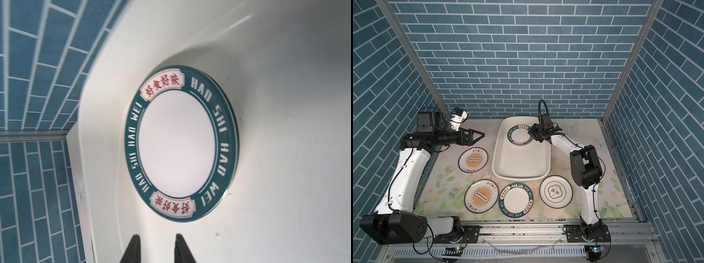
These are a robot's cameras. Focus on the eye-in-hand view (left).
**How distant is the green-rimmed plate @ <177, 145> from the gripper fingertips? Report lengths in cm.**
approximately 13.3cm

